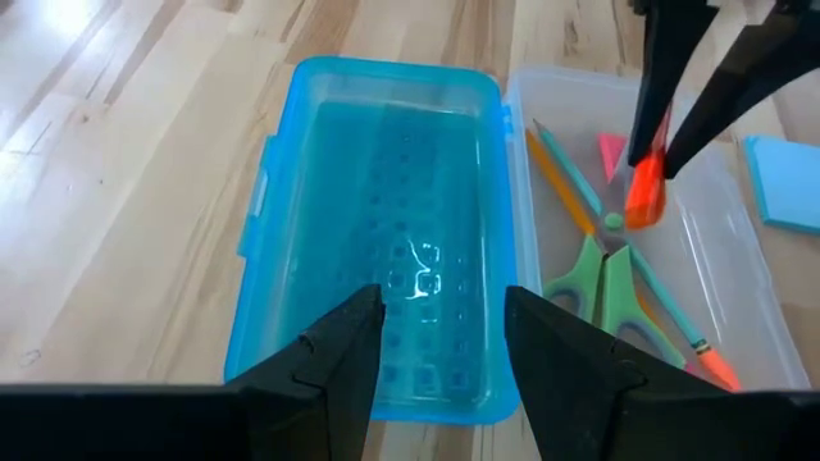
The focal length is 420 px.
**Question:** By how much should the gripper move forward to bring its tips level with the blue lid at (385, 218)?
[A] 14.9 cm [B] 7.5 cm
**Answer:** A

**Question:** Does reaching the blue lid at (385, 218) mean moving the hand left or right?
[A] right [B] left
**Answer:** B

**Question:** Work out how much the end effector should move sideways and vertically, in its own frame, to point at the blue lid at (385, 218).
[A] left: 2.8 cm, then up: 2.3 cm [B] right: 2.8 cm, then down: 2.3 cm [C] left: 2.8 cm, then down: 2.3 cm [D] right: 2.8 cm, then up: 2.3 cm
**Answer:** C

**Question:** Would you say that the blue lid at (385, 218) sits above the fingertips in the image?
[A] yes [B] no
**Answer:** A

